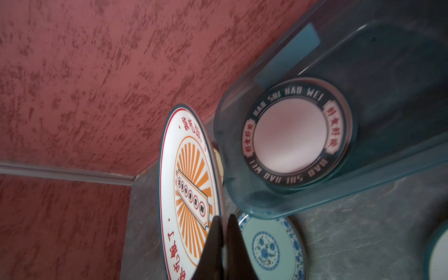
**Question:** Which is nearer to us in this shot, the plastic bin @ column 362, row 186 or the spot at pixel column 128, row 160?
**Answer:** plastic bin @ column 362, row 186

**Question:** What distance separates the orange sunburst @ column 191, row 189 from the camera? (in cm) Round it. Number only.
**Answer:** 16

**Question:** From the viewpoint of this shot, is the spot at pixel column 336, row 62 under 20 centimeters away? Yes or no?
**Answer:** no

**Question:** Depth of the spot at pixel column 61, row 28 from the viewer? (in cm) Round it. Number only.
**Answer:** 27

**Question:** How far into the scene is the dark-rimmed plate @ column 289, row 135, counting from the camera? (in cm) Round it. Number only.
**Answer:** 28

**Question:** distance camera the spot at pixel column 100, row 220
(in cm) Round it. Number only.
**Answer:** 71

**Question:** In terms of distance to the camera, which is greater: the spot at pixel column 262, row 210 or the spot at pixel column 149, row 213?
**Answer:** spot at pixel column 149, row 213

